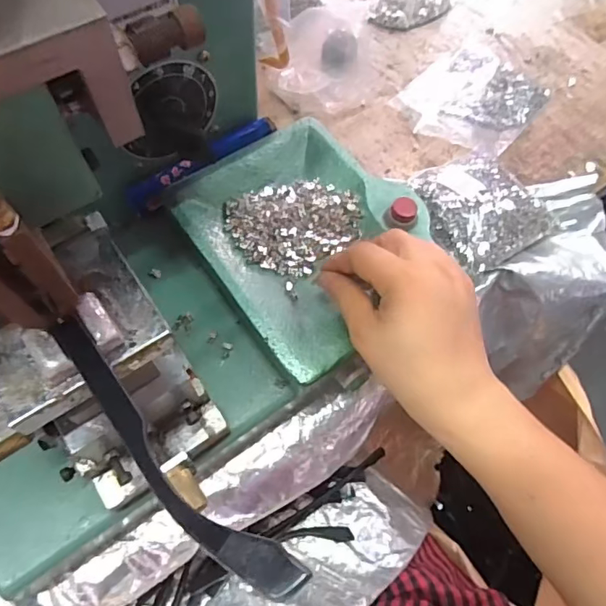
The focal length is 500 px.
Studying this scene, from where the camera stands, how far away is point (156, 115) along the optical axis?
352mm

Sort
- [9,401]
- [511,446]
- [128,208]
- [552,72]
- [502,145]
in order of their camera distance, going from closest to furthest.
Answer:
[9,401], [511,446], [128,208], [502,145], [552,72]

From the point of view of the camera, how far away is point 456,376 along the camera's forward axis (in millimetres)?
286

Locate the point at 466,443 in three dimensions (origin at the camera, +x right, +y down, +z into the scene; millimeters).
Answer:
(92, 79, 283)

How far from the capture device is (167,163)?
0.383 metres

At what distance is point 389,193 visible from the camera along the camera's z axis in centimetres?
40.7

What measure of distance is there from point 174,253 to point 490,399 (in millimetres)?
263

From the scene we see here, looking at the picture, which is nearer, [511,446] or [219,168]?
[511,446]

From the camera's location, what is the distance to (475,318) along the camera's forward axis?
30.1 centimetres

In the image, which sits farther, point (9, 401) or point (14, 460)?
point (14, 460)

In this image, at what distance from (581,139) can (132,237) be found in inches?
20.21

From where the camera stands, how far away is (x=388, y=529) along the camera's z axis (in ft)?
1.553

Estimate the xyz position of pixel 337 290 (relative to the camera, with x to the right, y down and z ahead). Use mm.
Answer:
(23, -8, 338)

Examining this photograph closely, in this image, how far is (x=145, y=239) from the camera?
41.2cm

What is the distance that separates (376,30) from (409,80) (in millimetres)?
91

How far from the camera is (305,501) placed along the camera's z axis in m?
0.481

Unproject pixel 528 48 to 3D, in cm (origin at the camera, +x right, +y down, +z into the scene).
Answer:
(28.6, -32.3, 63.0)

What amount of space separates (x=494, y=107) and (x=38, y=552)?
59.3 cm

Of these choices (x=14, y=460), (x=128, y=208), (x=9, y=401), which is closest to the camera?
(x=9, y=401)

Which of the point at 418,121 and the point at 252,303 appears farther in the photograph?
the point at 418,121

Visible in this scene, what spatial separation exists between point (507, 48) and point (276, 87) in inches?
12.01

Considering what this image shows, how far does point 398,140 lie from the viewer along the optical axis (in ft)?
1.768

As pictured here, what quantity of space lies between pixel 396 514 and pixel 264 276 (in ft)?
0.953
